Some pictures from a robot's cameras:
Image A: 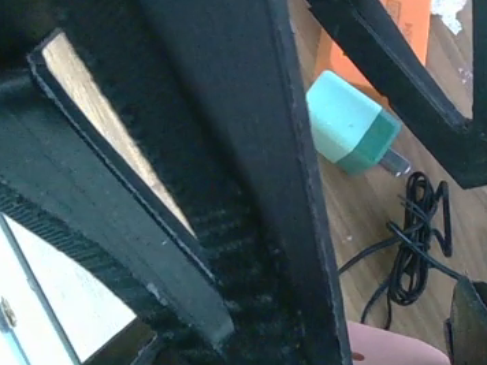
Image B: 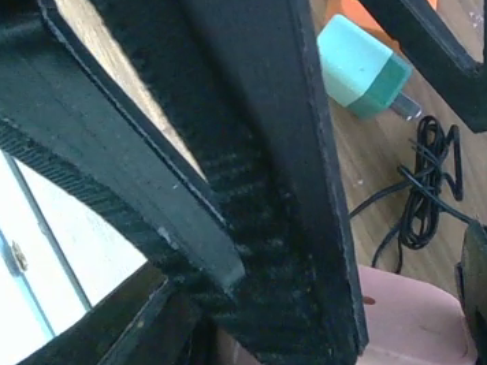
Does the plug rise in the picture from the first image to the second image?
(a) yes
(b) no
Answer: a
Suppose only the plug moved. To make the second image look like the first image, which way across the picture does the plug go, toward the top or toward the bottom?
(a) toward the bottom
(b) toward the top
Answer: a
